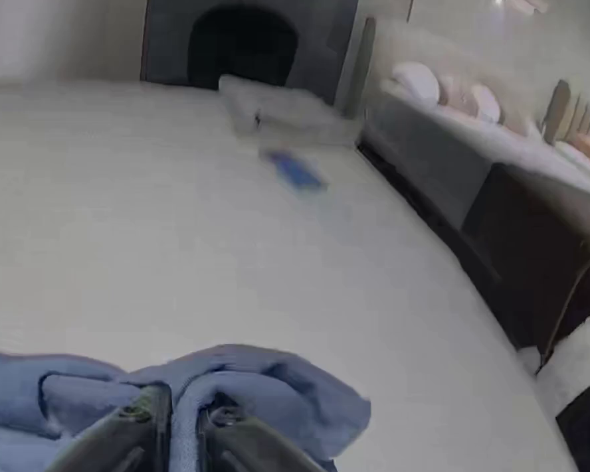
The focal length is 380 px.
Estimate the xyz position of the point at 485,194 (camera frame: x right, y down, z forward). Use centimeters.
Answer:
(83.6, -16.8, 153.7)

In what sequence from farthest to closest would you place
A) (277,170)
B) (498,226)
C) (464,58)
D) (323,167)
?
(464,58) → (498,226) → (323,167) → (277,170)

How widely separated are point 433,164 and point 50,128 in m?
1.772

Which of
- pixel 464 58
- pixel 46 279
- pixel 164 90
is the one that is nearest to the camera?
pixel 46 279

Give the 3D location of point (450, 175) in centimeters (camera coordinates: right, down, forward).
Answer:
(76.7, -28.0, 175.8)

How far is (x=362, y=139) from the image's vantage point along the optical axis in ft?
8.674

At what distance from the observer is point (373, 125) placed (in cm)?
249.0

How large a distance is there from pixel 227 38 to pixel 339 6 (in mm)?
1304

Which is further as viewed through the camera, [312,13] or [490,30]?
[490,30]

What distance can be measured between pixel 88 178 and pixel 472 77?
3.064 meters

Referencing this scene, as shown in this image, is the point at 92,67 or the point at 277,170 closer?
the point at 277,170

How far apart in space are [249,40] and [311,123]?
976 millimetres

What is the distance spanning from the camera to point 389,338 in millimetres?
399

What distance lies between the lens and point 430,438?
1.010 ft

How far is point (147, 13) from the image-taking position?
2061 mm

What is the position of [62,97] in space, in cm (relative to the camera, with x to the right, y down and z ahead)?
(-53.6, -33.7, 73.7)

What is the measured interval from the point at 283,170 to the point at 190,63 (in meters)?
1.171

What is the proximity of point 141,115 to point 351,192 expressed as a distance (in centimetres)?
46.9

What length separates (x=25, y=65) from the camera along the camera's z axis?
6.261 feet

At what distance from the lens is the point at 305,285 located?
43.0cm

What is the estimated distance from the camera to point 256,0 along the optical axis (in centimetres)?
223.2

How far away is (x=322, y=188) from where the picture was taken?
656mm

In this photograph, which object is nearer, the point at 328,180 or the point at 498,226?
the point at 328,180
